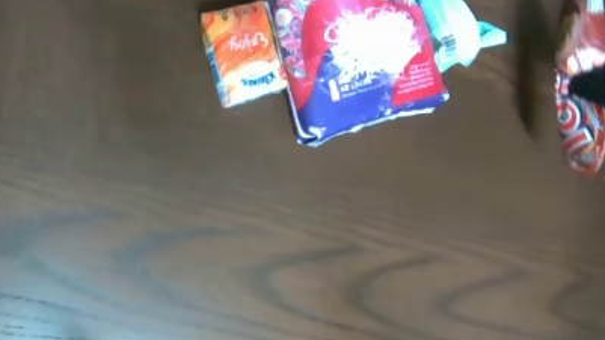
the orange packet located at (237, 27) span across: 5.4 cm
